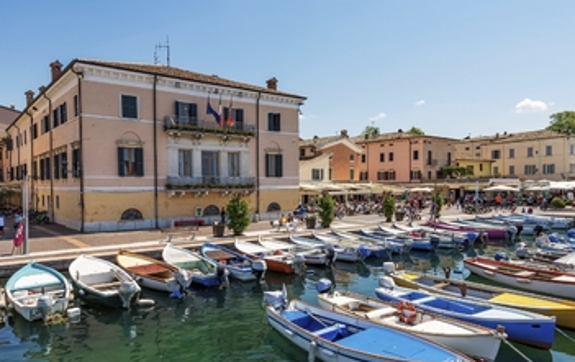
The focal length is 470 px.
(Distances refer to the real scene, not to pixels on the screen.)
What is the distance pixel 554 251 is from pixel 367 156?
4526cm

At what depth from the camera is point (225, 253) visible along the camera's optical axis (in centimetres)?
2295

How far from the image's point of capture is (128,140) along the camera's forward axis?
3196cm

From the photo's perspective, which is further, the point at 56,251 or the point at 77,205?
the point at 77,205

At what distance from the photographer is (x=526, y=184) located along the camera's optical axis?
51.7m

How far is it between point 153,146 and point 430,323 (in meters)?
25.6

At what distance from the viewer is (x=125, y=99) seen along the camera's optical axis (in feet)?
105

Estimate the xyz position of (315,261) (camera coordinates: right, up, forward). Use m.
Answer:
(1.37, -3.95, 23.12)

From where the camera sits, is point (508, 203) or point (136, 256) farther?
point (508, 203)

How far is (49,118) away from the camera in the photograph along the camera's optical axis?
36635mm

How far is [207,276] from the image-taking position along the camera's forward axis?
18.8 m

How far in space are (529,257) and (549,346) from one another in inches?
492

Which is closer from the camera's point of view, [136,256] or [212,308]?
[212,308]

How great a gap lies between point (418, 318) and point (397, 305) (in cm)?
130

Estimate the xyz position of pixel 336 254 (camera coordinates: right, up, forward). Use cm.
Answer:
(256, -386, 2452)

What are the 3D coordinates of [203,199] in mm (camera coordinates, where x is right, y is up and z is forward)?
(-6153, -1366, 35098)

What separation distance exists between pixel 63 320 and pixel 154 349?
4.00 metres

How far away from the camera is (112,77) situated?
3124 centimetres

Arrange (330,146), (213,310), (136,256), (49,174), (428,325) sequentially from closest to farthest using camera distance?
(428,325), (213,310), (136,256), (49,174), (330,146)

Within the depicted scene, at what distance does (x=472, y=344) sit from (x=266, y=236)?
19.1m

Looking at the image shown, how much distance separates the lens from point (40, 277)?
16.9 meters

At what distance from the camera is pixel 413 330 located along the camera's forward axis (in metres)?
10.8

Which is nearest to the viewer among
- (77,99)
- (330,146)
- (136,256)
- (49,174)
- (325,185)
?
(136,256)
